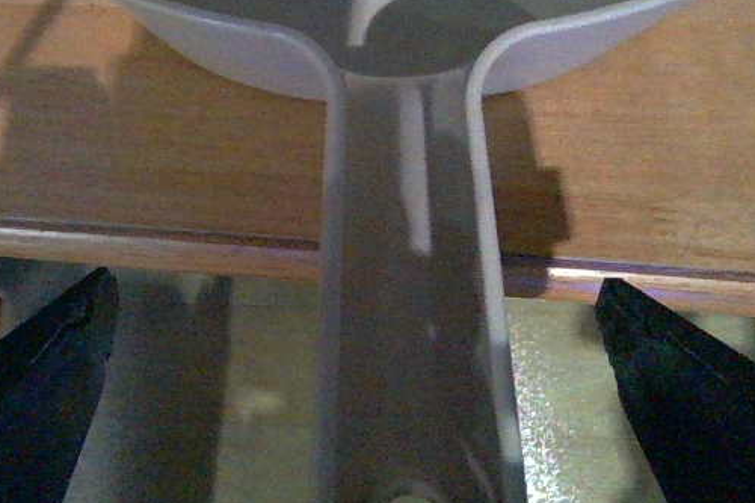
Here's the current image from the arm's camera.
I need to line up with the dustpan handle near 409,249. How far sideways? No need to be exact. 0.01 m to the right.
